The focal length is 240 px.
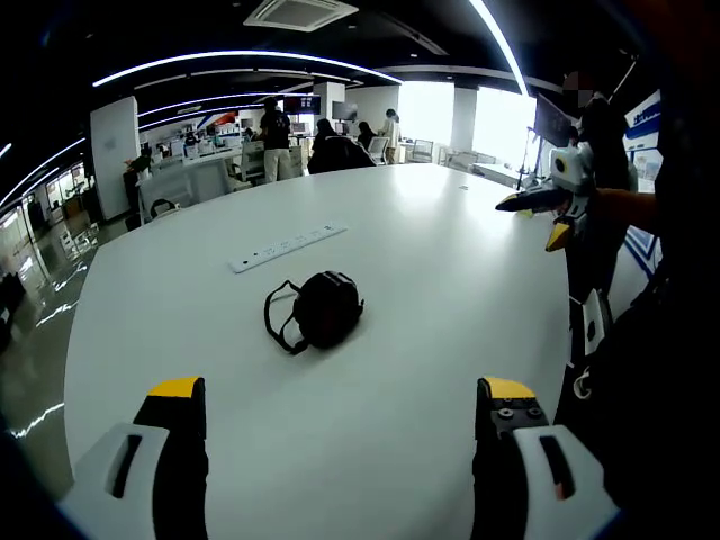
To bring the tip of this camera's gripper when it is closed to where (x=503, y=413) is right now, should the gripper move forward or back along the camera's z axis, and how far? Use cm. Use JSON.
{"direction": "back", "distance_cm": 5.0}

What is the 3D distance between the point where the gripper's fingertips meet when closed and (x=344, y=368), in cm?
17.4

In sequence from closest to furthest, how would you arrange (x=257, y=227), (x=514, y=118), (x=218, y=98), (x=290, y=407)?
(x=290, y=407) → (x=257, y=227) → (x=514, y=118) → (x=218, y=98)

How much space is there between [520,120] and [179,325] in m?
6.040

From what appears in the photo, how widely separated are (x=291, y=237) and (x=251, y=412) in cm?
41.3

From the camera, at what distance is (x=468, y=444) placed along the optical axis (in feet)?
0.610

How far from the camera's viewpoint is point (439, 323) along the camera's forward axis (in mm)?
344

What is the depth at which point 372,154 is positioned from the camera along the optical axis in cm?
347.2

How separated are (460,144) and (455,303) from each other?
18.754ft

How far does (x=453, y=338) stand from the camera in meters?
0.319

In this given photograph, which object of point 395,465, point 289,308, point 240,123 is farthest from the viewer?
point 240,123

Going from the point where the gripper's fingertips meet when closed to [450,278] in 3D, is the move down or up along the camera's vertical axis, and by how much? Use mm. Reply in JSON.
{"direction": "up", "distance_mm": 45}

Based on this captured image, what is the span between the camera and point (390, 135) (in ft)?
12.282

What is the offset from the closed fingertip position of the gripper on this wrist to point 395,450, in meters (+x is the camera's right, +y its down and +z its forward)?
(0.042, 0.127, 0.075)

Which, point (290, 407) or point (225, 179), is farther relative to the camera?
point (225, 179)

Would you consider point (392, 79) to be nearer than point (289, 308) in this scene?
No

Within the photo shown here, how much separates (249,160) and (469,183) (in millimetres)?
2624

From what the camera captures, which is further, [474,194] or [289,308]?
[474,194]

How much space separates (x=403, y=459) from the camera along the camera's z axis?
0.595 feet

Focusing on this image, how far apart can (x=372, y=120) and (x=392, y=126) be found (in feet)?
8.403

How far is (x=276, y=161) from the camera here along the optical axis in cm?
262.0

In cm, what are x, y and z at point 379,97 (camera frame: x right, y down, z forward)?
(80.5, -491.2, 532.6)

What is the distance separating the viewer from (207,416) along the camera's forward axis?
199 millimetres

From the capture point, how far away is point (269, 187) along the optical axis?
95.4 centimetres

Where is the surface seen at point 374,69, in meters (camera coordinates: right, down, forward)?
(0.554, -4.882, 4.138)

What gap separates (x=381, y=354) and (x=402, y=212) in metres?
0.546

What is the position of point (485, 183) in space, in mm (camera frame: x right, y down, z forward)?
(956, -624, 1408)
